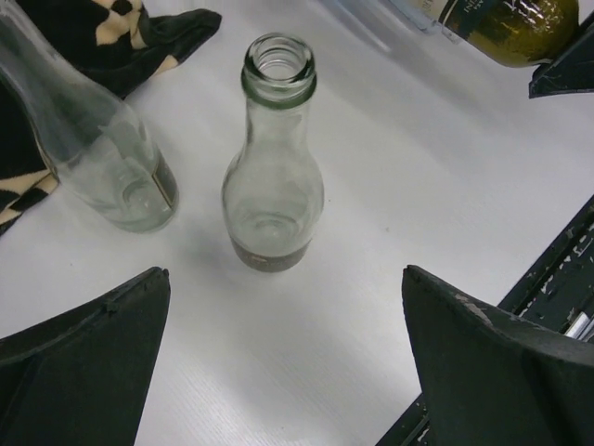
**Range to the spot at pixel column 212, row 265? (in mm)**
432 mm, roughly.

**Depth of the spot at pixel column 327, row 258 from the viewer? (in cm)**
Estimated at 44.4 cm.

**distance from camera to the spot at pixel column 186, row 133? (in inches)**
Looks like 18.6 in.

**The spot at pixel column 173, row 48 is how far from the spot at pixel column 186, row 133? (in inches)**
Best guess: 4.2 in.

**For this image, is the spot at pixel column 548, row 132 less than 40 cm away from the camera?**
no

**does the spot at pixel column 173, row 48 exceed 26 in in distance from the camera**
no

